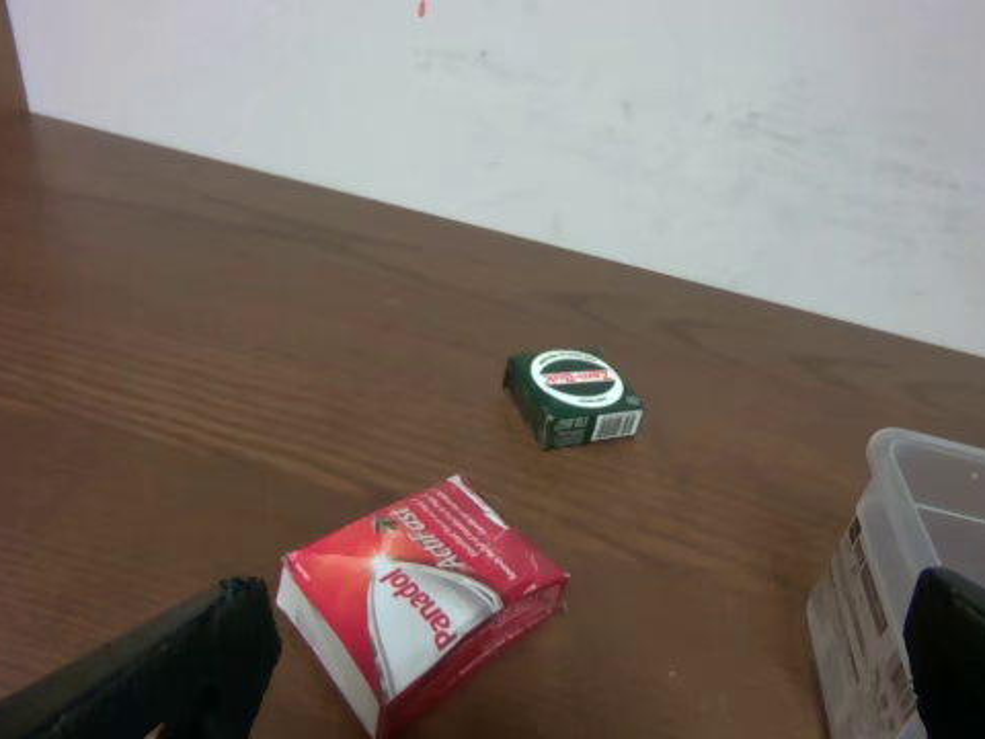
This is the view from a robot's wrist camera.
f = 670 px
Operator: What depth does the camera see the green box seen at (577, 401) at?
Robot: 37.5 centimetres.
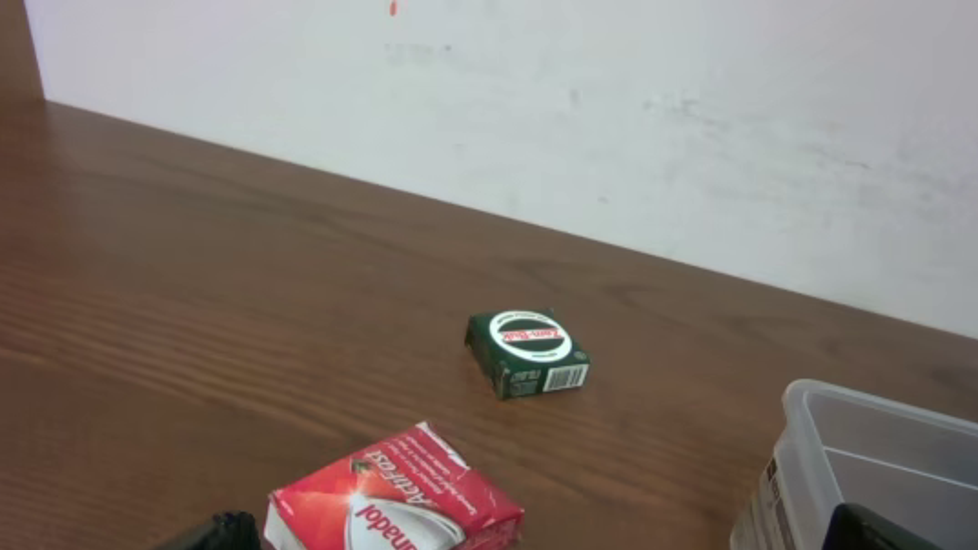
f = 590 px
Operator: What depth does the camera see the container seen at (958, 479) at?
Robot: 29.4 centimetres.
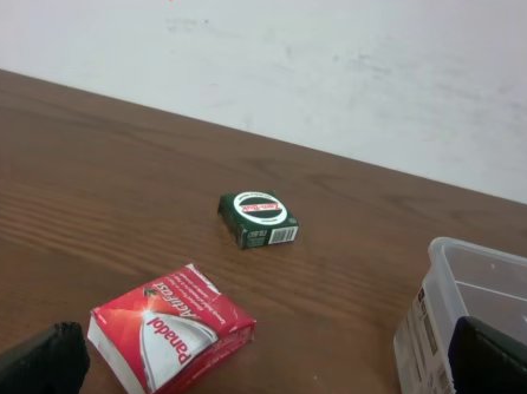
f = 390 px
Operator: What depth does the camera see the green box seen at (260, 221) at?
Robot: 37.5 centimetres.
